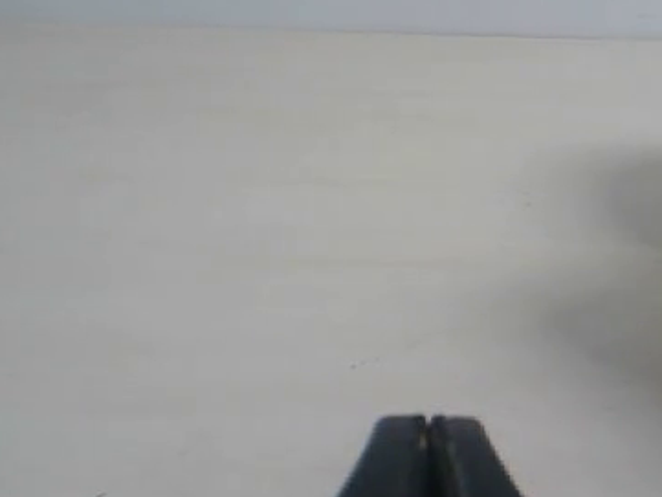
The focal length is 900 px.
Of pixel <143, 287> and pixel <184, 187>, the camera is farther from pixel <184, 187>.
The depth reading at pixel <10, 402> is 37.9 cm.
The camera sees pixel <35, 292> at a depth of 43.6 cm.
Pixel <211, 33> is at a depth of 67.8 cm.
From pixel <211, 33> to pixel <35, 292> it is 30.4 cm.
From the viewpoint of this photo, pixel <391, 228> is 46.5 cm away.
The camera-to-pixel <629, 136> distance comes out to 53.5 cm.
